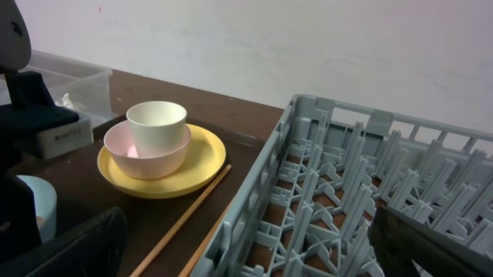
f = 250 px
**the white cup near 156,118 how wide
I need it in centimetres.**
7.0

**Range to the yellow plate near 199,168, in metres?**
0.377

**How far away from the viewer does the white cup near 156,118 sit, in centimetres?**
35.5

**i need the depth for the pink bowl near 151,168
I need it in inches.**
12.9

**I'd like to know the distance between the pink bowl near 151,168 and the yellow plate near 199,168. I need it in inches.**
2.9

